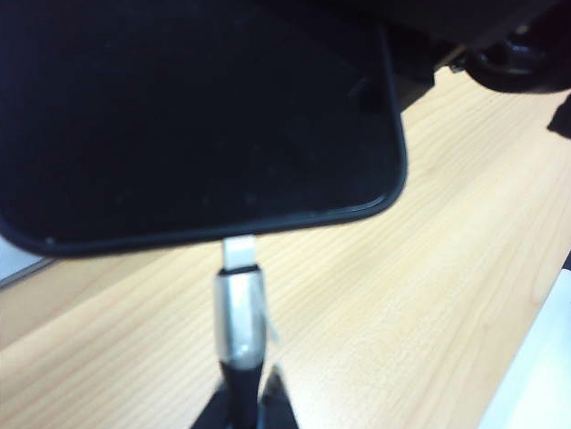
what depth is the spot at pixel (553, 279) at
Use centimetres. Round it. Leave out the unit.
33
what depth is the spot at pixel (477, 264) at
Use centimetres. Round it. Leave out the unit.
30
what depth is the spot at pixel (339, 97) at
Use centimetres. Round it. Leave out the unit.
9
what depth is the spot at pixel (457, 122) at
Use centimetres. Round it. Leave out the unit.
37
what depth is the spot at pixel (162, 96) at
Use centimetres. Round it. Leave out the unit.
8
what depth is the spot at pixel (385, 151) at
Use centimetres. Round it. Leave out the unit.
9
